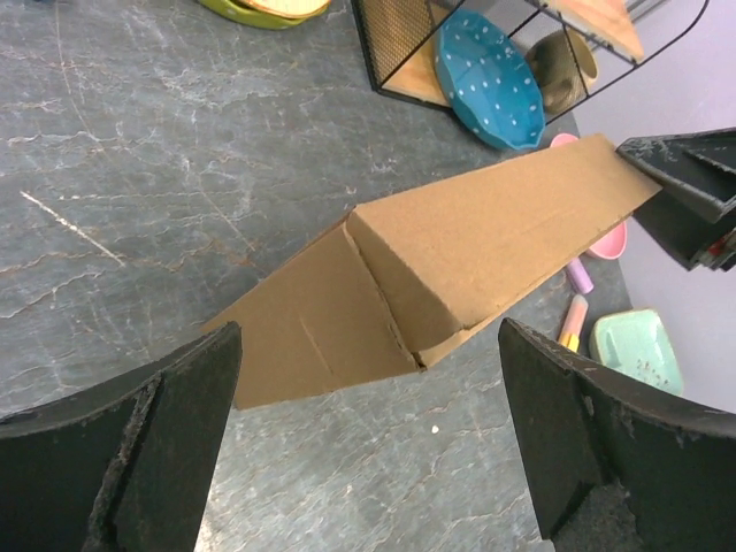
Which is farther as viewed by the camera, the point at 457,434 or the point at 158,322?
the point at 457,434

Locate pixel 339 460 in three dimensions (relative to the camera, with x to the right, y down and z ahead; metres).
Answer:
(-0.025, 0.134, 0.329)

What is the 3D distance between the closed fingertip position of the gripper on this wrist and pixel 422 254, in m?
0.033

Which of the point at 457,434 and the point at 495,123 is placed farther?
the point at 495,123

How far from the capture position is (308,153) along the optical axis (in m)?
0.397

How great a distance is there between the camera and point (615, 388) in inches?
3.50

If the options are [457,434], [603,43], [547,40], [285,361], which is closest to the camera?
[285,361]

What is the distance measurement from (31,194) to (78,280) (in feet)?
0.186

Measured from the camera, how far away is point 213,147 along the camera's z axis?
1.123 ft

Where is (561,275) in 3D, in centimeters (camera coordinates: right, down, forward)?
(24.8, -0.3, 59.5)

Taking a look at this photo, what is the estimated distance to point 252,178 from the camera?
1.165 feet

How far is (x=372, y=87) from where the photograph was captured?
473 millimetres

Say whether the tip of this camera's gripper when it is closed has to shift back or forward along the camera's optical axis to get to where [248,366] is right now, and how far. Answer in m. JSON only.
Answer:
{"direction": "forward", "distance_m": 0.106}

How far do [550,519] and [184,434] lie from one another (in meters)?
0.089

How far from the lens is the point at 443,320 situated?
14.6 cm

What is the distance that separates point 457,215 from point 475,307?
0.046m

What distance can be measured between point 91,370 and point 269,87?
0.268 meters

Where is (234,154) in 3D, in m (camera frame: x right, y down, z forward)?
(-0.110, -0.096, 0.351)

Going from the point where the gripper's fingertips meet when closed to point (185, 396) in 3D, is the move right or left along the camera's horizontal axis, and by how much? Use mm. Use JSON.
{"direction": "left", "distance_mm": 43}

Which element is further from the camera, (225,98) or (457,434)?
(457,434)

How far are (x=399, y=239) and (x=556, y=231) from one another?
3.38 inches

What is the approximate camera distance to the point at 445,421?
1.314 feet

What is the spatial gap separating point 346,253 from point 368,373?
5.0 cm

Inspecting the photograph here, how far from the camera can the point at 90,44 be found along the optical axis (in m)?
0.308

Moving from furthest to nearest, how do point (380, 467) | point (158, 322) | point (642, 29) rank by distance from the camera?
point (642, 29), point (380, 467), point (158, 322)

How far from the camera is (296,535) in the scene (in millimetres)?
294

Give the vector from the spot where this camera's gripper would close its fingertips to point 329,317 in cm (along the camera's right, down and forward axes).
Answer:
(-1.7, -0.2, 3.7)
